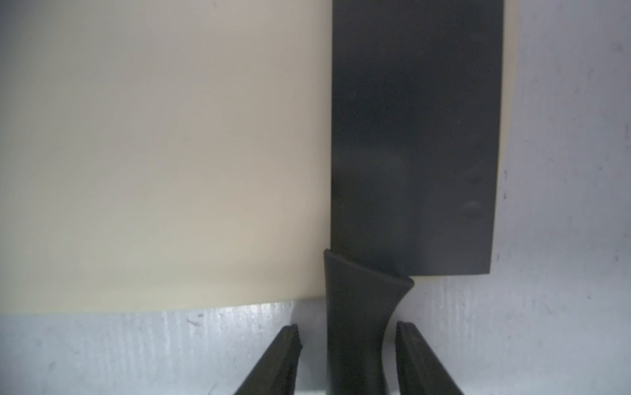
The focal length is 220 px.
What move in the plane at right angles to the fingers makes the tool tip face the black knife near <416, 137> head-on in centimeters? Return JSON. Positive means right and up. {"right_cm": 3.4, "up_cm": 6.9}
Would the black knife near <416, 137> remain out ahead of the end effector after it moves 1 centimeter forward? Return JSON. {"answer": true}
